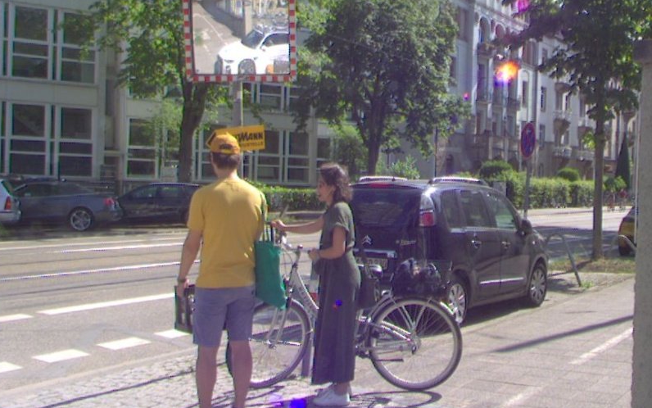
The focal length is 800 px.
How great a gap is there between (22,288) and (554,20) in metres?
10.2

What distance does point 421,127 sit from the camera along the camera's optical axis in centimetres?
4262

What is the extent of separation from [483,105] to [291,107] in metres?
29.4

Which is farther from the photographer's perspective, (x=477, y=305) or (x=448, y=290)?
(x=477, y=305)

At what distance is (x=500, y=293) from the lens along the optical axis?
9.92 meters

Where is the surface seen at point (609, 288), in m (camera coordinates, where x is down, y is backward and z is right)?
(1.32, -12.60, 4.57)

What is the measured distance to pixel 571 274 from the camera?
15.0m

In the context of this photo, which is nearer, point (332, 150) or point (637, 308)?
point (637, 308)

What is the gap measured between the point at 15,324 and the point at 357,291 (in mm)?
4678

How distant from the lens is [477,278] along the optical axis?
9262 mm

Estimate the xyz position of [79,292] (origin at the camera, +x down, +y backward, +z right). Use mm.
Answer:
(1129, -10986, -3228)

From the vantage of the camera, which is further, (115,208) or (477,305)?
(115,208)

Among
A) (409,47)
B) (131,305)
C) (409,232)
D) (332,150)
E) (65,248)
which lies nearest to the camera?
(409,232)

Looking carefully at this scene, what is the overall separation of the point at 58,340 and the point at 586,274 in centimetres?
1008

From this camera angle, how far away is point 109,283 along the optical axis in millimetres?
12083

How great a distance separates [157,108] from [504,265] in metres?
31.7

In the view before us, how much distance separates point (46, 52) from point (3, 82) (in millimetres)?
5403

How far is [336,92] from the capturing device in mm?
37198

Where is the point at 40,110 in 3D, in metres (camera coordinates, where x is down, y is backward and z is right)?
(-4.09, -37.41, -12.72)

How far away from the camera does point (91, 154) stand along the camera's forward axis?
34.3m

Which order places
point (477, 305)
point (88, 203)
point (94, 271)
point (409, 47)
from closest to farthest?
1. point (477, 305)
2. point (94, 271)
3. point (88, 203)
4. point (409, 47)

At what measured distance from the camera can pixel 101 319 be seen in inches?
359

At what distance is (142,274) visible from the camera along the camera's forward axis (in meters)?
13.1
